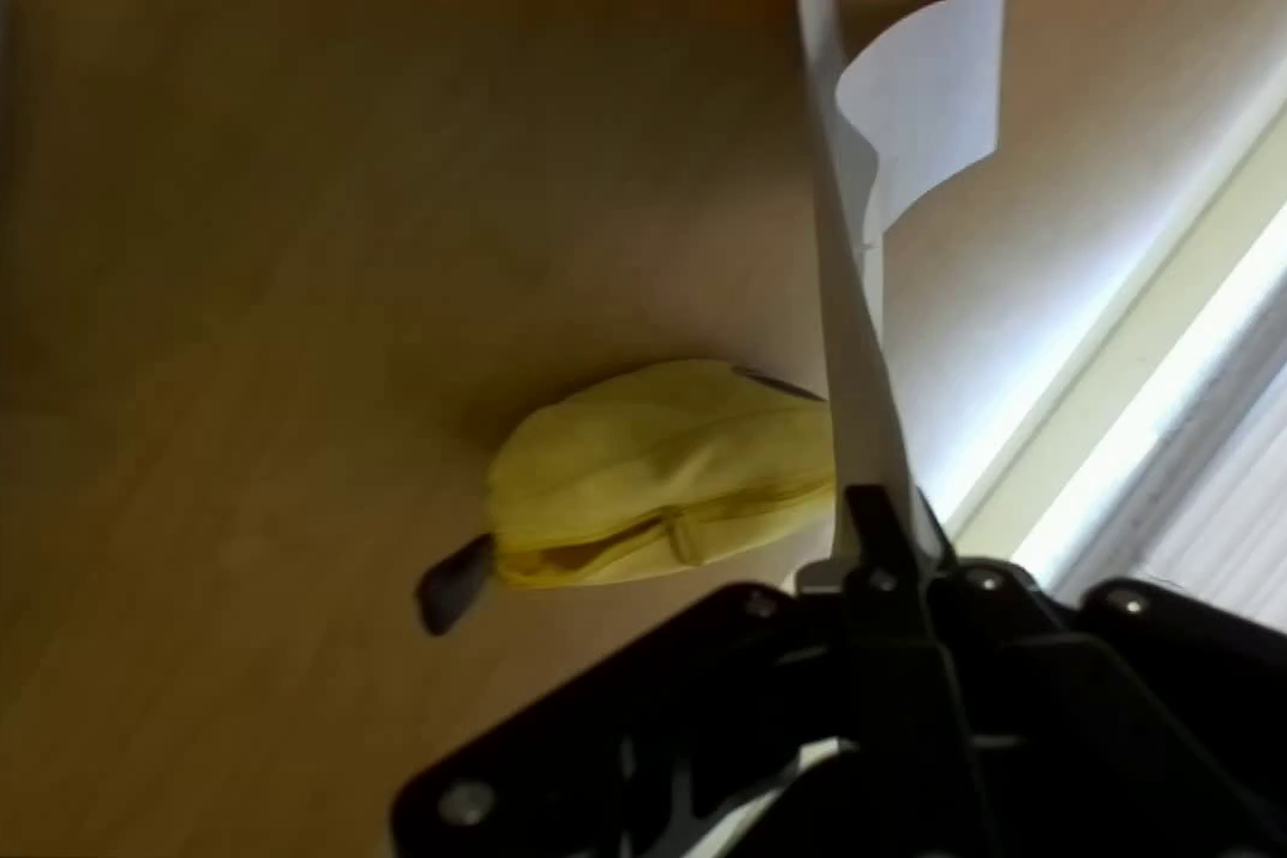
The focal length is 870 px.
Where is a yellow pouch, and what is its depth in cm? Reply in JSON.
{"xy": [660, 472], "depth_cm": 32.2}
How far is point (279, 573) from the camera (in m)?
0.324
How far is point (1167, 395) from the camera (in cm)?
55.3
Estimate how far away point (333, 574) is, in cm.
33.6
